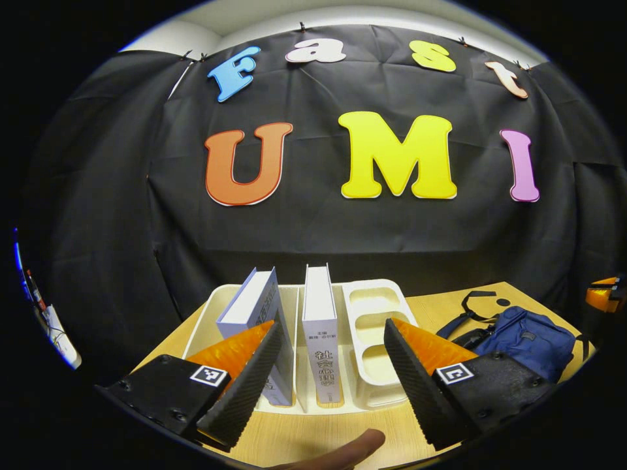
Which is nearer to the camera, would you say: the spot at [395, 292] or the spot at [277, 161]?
spot at [395, 292]
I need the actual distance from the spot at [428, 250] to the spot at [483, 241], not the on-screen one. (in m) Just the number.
0.208
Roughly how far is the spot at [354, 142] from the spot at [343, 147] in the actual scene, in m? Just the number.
0.033
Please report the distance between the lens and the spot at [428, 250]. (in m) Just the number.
0.524
